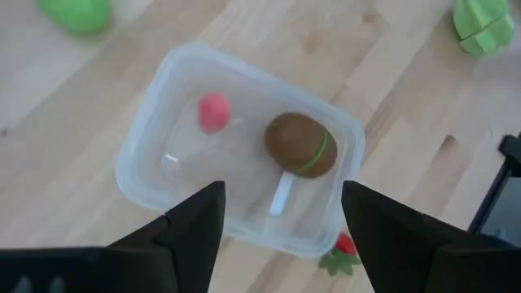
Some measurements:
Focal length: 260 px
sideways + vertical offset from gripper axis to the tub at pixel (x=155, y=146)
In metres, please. left 0.103m, down 0.020m
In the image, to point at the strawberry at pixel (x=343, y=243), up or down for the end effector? down
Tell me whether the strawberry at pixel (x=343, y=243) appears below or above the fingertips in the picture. below
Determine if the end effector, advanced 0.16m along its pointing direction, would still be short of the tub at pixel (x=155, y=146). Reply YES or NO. NO
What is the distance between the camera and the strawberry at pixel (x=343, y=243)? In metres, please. about 0.244m
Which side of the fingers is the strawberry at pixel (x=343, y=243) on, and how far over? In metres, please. right 0.065m
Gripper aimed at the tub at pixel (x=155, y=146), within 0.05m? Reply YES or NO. NO
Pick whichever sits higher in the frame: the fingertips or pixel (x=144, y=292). the fingertips
